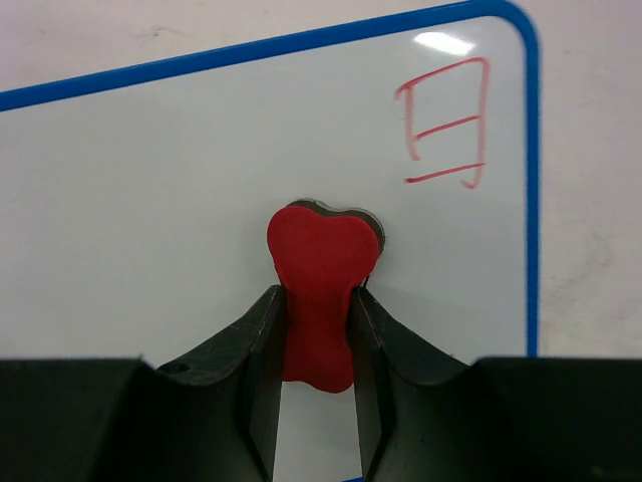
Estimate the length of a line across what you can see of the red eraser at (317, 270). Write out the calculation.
Real span ~ 6.5 cm
Edges: (293, 380), (331, 209)
Span in pixels = sqrt((331 - 293)**2 + (380 - 209)**2) = 175 px
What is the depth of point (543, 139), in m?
0.287
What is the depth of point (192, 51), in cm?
31.8
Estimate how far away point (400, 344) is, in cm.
8.8
